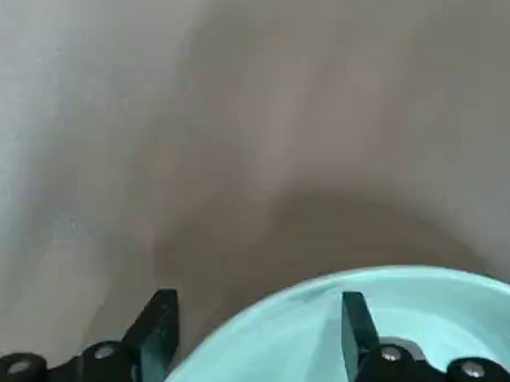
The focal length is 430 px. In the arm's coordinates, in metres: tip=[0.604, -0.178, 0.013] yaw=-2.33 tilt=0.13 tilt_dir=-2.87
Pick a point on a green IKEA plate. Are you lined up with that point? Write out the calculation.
Green IKEA plate: at (268, 371)
Where the gripper would land: (261, 308)
Gap right in the image ~ 0.002 m
Gap up in the image ~ -0.031 m
Image right, in the arm's axes = (cos(yaw), sin(yaw)) = (cos(-2.33), sin(-2.33)) = (-0.688, -0.725)
Image up, in the arm's axes = (-sin(yaw), cos(yaw)) = (0.725, -0.688)
Move = gap right * image right + gap up * image up = 0.002 * (-0.688, -0.725) + (-0.031) * (0.725, -0.688) = (-0.024, 0.020) m
New position = tip + move = (0.604, -0.178) + (-0.024, 0.020) = (0.580, -0.158) m
Length of the move = sqrt((-0.024)**2 + 0.020**2) = 0.031 m
Lined up (within 0.02 m)? 0.031 >= 0.02, so no
